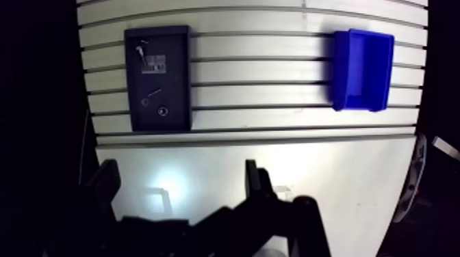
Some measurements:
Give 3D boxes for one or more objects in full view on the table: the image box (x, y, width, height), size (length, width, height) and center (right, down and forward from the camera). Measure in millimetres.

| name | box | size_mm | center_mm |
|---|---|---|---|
| dark gray tray | [125, 26, 67, 107] | [211, 129, 31] | [-141, -93, 496] |
| blue plastic bin | [331, 29, 63, 82] | [165, 112, 73] | [262, -119, 471] |

